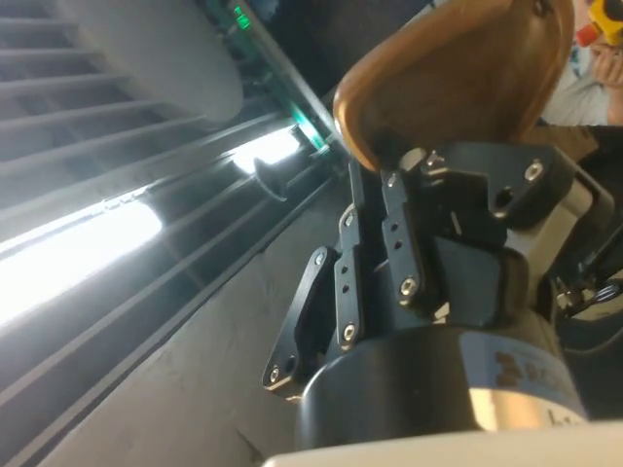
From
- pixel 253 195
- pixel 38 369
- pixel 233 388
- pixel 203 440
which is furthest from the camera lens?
pixel 253 195

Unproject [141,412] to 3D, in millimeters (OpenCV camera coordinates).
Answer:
(-569, 557, 1973)

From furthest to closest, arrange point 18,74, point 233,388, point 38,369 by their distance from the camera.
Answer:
point 18,74, point 233,388, point 38,369

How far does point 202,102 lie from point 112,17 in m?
0.66

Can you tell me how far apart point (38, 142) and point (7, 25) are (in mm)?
633

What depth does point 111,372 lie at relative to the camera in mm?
2036

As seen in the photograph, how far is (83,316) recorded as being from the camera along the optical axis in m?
2.13

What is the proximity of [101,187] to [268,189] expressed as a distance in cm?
123.7

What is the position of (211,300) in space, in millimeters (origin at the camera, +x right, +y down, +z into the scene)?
(-450, 249, 2611)

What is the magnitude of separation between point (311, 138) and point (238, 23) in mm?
1011

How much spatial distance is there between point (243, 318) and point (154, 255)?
49.9cm

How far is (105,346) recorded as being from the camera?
6.951ft

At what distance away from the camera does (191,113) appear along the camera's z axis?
3.46m

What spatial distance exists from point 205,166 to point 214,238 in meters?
0.50

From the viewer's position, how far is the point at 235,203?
3.29 metres

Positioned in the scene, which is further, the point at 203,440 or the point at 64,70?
the point at 64,70

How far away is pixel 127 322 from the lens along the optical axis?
2258mm

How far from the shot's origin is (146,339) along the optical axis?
2277 millimetres

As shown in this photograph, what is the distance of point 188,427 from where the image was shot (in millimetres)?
2078

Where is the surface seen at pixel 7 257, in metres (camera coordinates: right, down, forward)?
(-0.984, 0.043, 1.918)

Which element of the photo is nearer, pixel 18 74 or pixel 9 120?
pixel 9 120

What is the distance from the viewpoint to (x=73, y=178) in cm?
251.8
